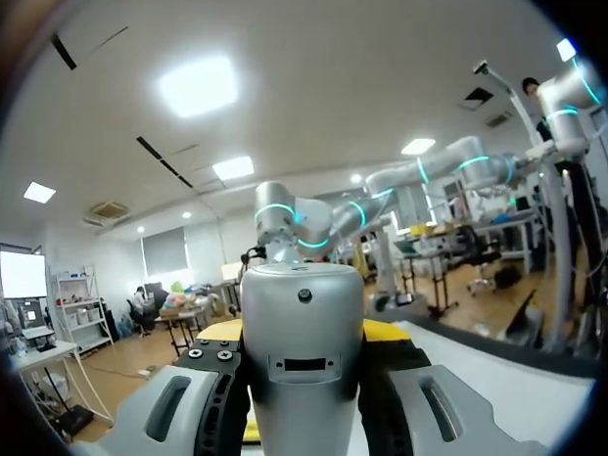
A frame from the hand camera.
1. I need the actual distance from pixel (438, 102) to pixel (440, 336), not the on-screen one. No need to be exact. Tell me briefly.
Roughly 317 cm.
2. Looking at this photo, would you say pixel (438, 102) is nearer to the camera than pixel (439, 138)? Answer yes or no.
Yes
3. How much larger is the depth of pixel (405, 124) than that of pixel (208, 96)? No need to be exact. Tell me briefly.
Around 132 cm, I think.
